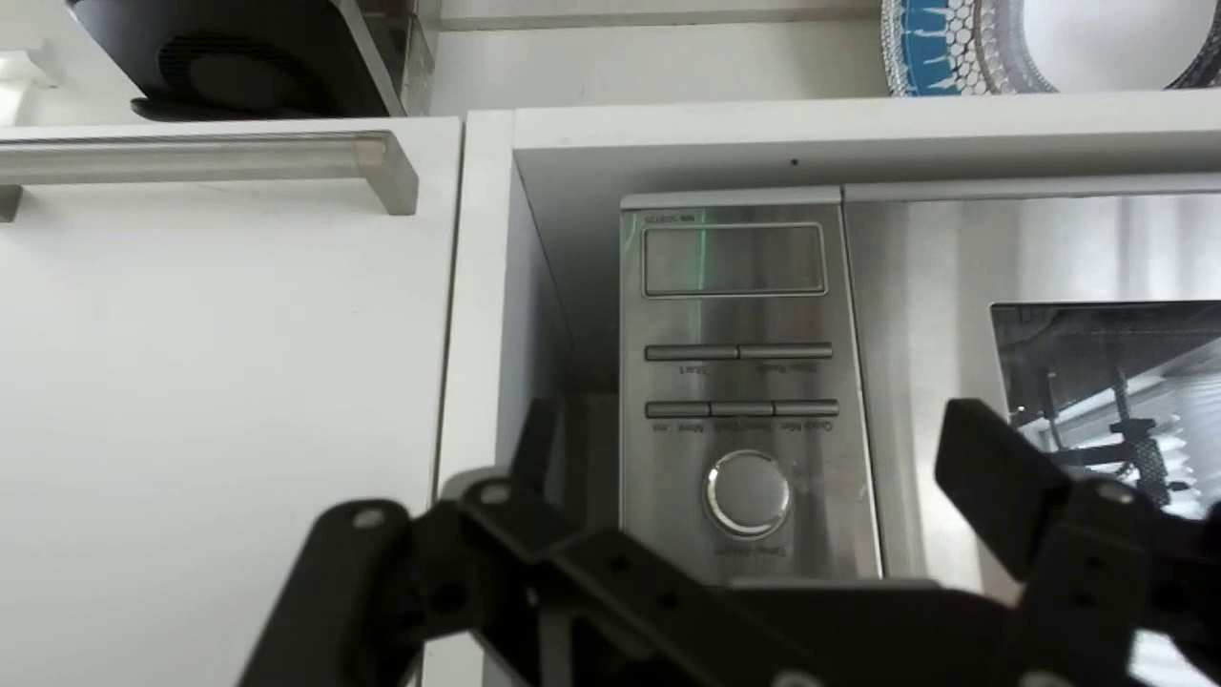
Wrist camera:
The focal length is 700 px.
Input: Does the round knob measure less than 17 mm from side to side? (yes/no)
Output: No
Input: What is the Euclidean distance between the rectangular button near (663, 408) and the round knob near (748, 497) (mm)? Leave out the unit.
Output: 44
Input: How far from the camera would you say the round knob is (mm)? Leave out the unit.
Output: 226
